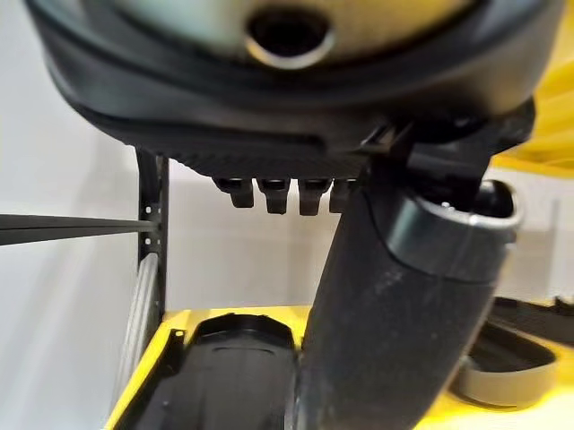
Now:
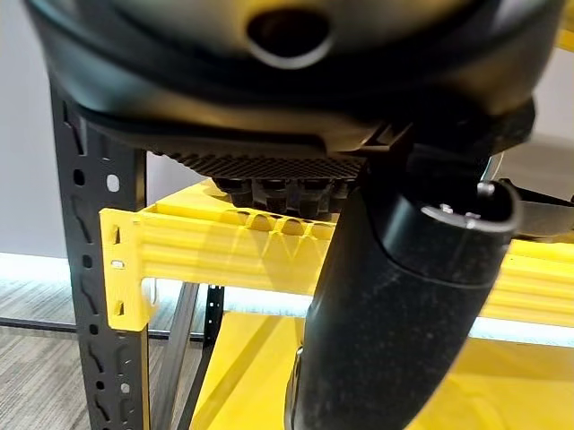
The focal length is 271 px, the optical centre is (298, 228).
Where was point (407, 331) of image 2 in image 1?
on the gripper
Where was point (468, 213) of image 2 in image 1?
on the gripper
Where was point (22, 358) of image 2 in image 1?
out of view
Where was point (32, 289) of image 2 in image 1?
out of view
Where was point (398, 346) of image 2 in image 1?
on the gripper
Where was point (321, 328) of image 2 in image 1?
on the gripper
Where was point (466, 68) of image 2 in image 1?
on the gripper
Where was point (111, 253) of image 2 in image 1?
out of view
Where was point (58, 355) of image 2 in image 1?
out of view
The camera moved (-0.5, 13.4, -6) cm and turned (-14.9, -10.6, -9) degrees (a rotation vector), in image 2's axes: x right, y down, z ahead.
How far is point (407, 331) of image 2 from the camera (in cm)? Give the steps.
In image 1: it moves with the camera, so can't triangulate
Depth by eye ≈ 6.4 cm
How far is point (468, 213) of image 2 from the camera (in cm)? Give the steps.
In image 1: it moves with the camera, so can't triangulate
Depth by eye ≈ 5.8 cm
